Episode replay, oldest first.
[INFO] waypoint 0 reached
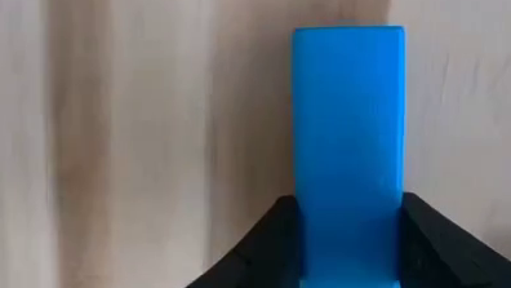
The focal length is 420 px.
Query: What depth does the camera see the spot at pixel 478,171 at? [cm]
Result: 10.7 centimeters
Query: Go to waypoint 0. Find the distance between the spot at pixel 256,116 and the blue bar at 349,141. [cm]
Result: 3.1 centimeters
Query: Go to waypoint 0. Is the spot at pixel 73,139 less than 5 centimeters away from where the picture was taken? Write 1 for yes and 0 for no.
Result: 0
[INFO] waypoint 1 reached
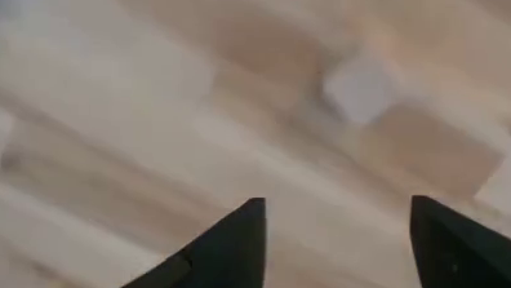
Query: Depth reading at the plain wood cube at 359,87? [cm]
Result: 22.6 centimeters
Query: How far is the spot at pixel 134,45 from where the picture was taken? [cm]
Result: 23.1 centimeters
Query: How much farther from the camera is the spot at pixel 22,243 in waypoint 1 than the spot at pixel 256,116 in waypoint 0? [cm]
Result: 16.7 centimeters
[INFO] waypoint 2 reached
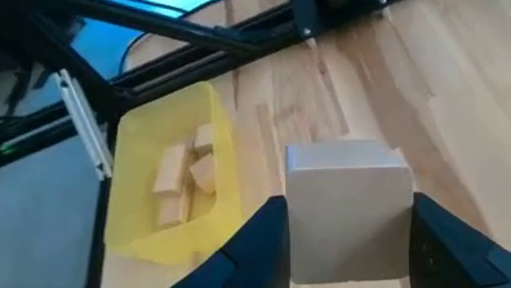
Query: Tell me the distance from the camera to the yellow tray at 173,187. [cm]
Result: 47.6 centimeters
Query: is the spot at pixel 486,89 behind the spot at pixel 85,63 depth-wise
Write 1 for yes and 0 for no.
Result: 0
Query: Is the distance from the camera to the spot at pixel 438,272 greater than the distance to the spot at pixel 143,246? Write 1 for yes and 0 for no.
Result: 0
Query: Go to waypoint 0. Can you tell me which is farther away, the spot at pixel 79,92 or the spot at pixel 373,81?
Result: the spot at pixel 79,92
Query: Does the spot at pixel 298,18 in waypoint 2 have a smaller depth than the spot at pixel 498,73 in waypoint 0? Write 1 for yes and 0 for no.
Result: 0
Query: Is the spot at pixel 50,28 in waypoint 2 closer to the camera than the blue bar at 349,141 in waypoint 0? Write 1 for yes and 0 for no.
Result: 0
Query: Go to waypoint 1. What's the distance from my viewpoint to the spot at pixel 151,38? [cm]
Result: 22.8 centimeters
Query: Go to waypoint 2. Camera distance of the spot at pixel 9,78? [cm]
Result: 299.4 centimeters
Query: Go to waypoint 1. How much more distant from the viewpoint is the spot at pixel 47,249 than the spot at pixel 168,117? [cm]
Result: 3.6 centimeters
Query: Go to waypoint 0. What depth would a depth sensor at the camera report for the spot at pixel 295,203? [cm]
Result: 10.0 centimeters
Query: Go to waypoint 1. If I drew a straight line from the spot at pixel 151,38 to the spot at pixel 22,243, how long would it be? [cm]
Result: 15.7 centimeters
